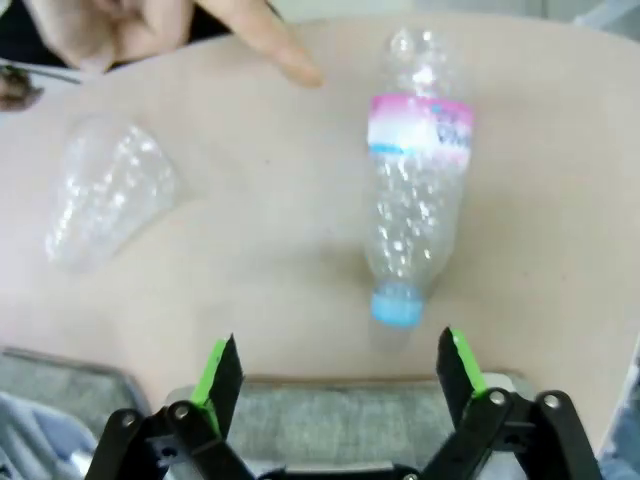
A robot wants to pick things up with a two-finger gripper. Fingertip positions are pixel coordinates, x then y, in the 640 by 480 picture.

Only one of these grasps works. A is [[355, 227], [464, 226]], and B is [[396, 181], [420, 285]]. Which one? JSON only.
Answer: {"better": "A", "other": "too_narrow"}

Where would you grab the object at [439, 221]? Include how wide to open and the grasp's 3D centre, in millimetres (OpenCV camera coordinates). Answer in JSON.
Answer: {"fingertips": [[351, 203], [471, 217]], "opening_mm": 74, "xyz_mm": [57, -23, 216]}

